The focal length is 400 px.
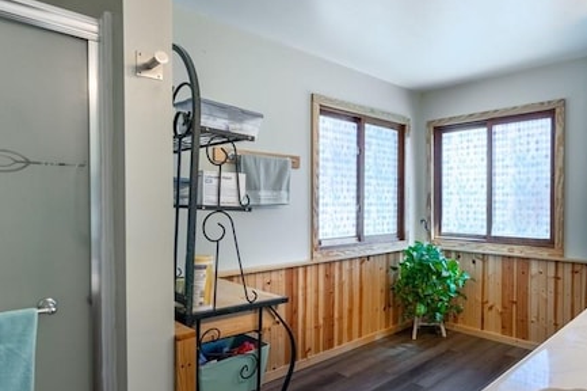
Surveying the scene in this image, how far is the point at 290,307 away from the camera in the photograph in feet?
10.0

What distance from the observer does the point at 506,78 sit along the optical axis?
11.4ft

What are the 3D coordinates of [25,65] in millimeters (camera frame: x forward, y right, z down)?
(1385, -829, -405)

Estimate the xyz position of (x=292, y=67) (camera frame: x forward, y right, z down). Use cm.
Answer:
(316, 1, -100)

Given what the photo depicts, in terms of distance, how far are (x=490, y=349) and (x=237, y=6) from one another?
3.36 meters

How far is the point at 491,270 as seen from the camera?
3.52 m

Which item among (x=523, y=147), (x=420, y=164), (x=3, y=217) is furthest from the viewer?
(x=420, y=164)

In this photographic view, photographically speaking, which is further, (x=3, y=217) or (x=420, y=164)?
(x=420, y=164)

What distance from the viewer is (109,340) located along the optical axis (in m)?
1.44

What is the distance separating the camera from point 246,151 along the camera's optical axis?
2823 millimetres

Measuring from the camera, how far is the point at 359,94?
365 centimetres

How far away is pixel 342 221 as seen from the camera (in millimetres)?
3579

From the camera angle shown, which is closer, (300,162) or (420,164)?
(300,162)

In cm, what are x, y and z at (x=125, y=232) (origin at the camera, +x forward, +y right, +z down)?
(137, -53, 12)

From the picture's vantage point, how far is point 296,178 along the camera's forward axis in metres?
3.15

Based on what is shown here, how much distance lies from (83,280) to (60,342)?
213 millimetres

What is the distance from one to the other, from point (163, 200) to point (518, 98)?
3.29 m

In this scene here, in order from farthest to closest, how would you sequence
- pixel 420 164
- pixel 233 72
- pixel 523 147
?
pixel 420 164 > pixel 523 147 > pixel 233 72

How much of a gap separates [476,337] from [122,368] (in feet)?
10.8

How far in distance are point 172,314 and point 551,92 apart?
11.2 feet

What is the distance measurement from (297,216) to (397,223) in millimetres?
1392

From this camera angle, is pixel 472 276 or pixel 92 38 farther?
pixel 472 276

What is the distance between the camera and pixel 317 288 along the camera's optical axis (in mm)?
3271
